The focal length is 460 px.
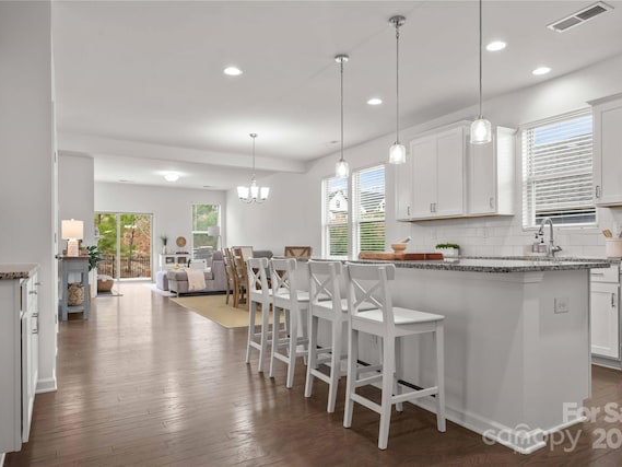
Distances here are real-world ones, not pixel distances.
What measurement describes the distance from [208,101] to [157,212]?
8.61m

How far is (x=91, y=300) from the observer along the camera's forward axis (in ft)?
29.5

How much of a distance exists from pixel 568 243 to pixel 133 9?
4423mm

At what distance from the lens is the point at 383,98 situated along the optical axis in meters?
5.47

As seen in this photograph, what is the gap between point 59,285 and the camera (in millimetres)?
7000

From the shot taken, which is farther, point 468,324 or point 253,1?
point 253,1

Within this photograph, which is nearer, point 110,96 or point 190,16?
point 190,16

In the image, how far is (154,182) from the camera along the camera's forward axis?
498 inches

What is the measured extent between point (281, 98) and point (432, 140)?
193 cm

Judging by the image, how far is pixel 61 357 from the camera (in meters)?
4.52

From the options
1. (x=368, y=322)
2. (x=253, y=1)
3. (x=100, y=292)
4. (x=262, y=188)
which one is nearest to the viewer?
(x=368, y=322)

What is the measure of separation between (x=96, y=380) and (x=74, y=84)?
3.14 m

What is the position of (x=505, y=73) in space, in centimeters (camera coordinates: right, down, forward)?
(197, -161, 459)

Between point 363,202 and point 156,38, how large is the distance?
471 cm

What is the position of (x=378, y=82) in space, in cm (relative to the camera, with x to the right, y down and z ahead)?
(73, -162, 493)

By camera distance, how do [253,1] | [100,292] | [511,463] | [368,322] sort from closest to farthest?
[511,463] → [368,322] → [253,1] → [100,292]

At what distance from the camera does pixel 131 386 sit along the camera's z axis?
3.57 m

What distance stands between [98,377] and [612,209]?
476 cm

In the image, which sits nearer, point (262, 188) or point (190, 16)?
point (190, 16)

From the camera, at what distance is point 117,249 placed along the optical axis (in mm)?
13065

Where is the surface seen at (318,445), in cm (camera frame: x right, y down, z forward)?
(4, 113, 246)

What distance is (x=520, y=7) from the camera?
131 inches

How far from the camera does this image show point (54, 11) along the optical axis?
11.5 ft
